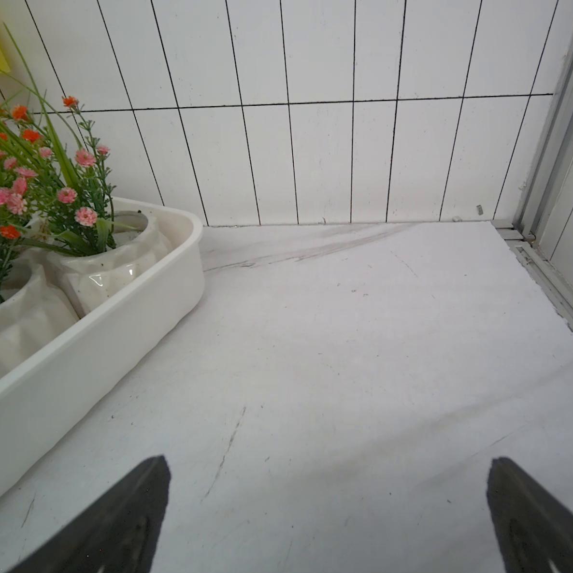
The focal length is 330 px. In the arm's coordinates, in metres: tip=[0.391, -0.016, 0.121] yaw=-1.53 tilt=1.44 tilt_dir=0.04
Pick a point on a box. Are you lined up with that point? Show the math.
Box: pixel (87, 340)
Going straight down, the gripper lands: below the picture
Offset right in the picture: about -0.145 m
Offset up in the picture: about 0.094 m
Picture right, in the arm's axes = (cos(yaw), sin(yaw)) = (cos(-1.53), sin(-1.53)) = (0.041, -0.999)
Picture up, in the arm's axes = (-sin(yaw), cos(yaw)) = (0.999, 0.041)
Move = offset right * picture right + offset up * picture up = -0.145 * (0.041, -0.999) + 0.094 * (0.999, 0.041) = (0.088, 0.149) m
New position = tip + move = (0.391, -0.016) + (0.088, 0.149) = (0.479, 0.133) m
Distance to move = sqrt(0.088^2 + 0.149^2) = 0.173 m
Lined up (within 0.02 m)? 0.173 >= 0.02, so no
